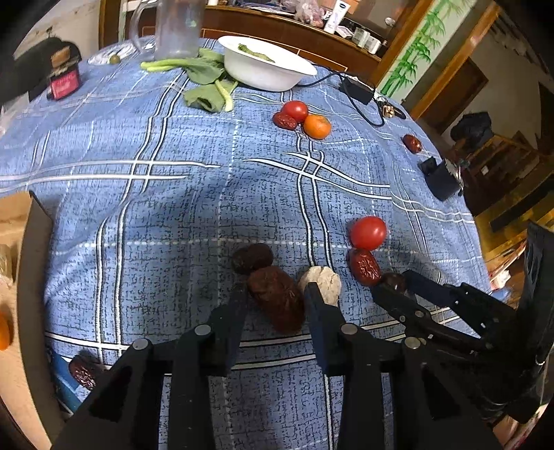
(1) For this image, determine the depth of the big brown date @ x=277, y=298.
Solution: 0.111 m
(2) Could you estimate how far the spot at pixel x=118, y=97 is from the camera?
Solution: 0.177 m
(3) Of the spot at pixel x=427, y=216 and the spot at pixel x=214, y=239, which is a longer way from the camera?
Solution: The spot at pixel x=427, y=216
(4) What's the z-distance of the spot at pixel x=402, y=352 from the camera?
Solution: 0.058 m
